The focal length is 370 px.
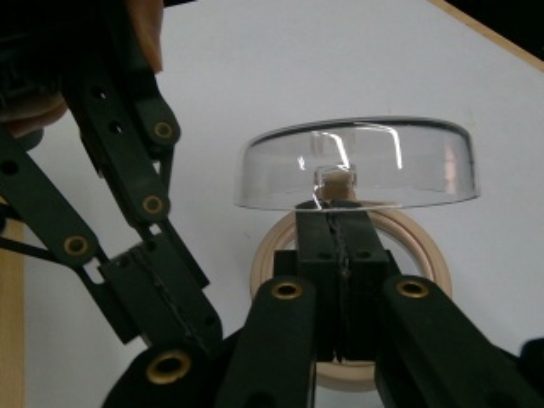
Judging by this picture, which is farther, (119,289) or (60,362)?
(60,362)

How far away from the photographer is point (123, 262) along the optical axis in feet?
0.375

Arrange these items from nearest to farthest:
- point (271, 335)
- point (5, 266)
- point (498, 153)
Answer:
point (271, 335), point (5, 266), point (498, 153)

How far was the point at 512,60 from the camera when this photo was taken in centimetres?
37.9

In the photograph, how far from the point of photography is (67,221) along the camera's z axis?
108 mm

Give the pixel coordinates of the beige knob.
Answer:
(337,181)

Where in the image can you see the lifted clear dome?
[413, 162]

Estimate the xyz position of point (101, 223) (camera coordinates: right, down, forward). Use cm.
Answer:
(-12.7, 1.5, 28.5)

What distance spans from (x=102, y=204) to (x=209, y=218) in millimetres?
87

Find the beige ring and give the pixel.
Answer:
(430, 255)

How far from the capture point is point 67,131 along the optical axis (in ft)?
1.150

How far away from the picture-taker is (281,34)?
17.11 inches

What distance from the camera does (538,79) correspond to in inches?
14.05

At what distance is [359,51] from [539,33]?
159.6 centimetres

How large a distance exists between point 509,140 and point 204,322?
12.23 inches

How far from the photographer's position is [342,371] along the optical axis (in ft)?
0.396

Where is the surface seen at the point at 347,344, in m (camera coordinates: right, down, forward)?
(0.016, 0.029, 0.077)

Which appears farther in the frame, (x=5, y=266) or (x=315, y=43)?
(x=315, y=43)

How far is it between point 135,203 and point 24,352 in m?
0.181

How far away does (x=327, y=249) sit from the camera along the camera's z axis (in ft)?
0.263
